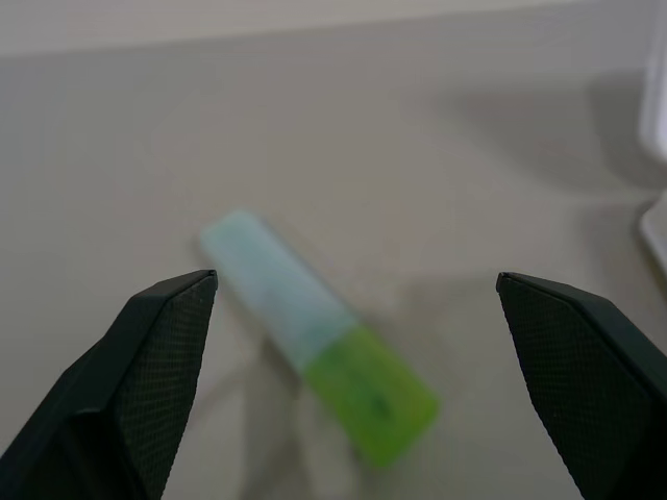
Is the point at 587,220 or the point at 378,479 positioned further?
the point at 587,220

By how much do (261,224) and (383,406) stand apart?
90 millimetres

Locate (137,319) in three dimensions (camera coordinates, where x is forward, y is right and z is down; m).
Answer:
(0.069, -0.033, 0.012)

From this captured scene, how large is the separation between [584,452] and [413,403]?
0.051m

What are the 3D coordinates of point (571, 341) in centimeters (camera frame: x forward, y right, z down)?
(7.4, 4.3, 1.6)

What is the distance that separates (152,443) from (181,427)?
1.3 centimetres

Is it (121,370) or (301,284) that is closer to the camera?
(121,370)

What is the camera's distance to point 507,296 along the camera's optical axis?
0.325 feet

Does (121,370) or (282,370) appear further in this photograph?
(282,370)

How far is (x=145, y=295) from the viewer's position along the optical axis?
75 millimetres

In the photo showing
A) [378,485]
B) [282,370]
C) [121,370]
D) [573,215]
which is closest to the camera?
[121,370]

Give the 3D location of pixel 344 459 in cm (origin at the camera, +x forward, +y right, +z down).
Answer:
(11.3, 0.4, 5.8)

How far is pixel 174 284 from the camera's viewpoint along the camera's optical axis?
0.082 meters

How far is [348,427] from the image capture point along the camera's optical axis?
0.383 feet

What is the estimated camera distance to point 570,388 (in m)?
0.074

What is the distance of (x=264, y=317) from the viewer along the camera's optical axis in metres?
0.144

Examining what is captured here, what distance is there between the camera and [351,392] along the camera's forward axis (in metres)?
0.123

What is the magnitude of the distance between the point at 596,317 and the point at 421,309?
0.230 ft

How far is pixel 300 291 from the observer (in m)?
0.149

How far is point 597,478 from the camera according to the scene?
67 mm

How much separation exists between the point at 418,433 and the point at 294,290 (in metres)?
0.065

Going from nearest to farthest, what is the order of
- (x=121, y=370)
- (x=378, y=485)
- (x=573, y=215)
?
(x=121, y=370) < (x=378, y=485) < (x=573, y=215)

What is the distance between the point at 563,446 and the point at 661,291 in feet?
0.302
